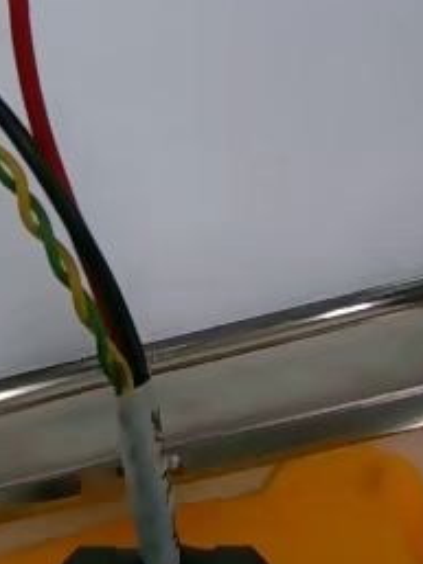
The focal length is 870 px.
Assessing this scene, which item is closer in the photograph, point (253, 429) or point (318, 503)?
point (253, 429)

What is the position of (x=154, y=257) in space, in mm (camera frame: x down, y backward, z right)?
(-7, -237, -16)

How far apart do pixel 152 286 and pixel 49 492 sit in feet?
0.194

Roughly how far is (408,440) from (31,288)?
0.119m

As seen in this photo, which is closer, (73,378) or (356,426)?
(356,426)

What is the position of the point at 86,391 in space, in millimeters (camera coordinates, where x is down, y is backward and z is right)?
(30, -247, -35)

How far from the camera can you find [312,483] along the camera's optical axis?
0.262 meters

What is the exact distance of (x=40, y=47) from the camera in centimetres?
21.1

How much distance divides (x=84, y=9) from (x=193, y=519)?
15.0 centimetres

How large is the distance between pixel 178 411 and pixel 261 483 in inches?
1.87

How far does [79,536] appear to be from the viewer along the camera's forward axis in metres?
0.273

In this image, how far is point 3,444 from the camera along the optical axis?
0.795ft

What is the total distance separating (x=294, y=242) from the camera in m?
0.237

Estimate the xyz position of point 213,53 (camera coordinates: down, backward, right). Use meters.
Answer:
(-0.058, -0.214, 0.001)

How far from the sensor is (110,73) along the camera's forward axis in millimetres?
215

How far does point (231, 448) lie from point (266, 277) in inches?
1.81

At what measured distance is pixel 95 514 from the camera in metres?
0.273

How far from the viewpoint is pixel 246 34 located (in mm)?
213

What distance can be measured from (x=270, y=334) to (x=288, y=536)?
0.054 meters

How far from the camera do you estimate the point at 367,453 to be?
265 mm
